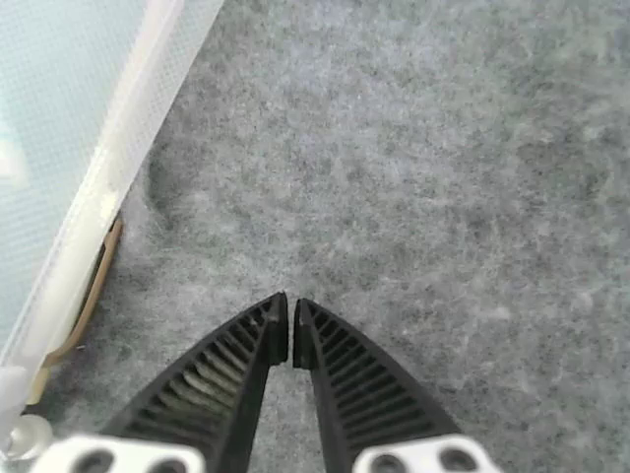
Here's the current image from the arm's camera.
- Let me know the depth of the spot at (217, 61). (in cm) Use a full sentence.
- Seen from the camera, the spot at (217, 61) lies at a depth of 14.5 cm.
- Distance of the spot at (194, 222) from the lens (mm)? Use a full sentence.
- Seen from the camera, the spot at (194, 222) lies at a depth of 137 mm.
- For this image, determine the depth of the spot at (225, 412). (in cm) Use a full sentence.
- The camera sees the spot at (225, 412) at a depth of 8.6 cm.
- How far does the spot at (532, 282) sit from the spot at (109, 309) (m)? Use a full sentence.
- A straight line from the spot at (109, 309) to the spot at (532, 282) would be 0.124 m long.
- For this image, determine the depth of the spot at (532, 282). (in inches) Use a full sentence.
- The spot at (532, 282) is at a depth of 5.0 in.
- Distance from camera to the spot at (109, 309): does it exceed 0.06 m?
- yes
